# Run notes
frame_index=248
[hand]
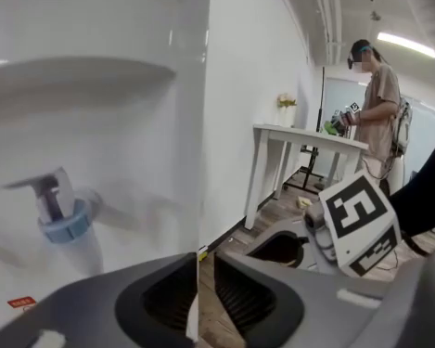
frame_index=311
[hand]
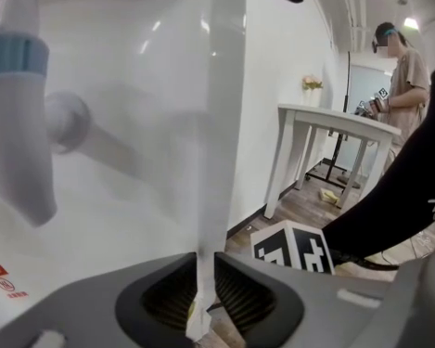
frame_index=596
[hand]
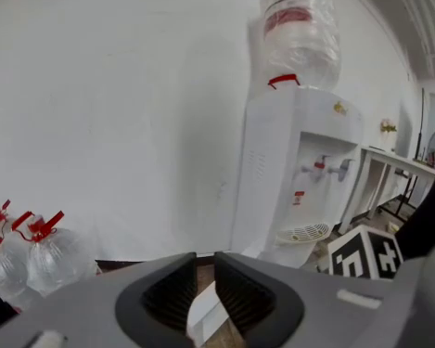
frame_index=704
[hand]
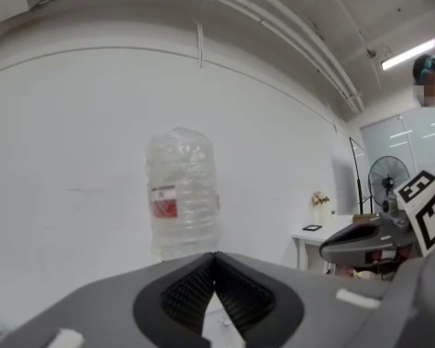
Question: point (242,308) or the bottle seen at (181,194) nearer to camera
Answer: Point (242,308)

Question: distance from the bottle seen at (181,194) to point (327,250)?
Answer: 37.1 cm

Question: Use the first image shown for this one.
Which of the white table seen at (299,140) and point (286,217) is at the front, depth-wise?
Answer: The white table seen at (299,140)

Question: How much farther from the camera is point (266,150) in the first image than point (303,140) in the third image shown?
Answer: 52.2 cm

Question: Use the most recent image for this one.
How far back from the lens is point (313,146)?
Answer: 136.5 cm

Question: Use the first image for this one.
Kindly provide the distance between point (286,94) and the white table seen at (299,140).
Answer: 50.9 cm

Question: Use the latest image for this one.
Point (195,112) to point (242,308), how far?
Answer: 84.2 cm

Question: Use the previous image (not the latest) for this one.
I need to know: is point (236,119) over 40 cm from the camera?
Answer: Yes

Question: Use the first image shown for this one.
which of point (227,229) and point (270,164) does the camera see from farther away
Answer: Point (270,164)

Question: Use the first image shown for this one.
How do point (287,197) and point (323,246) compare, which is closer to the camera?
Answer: Point (323,246)

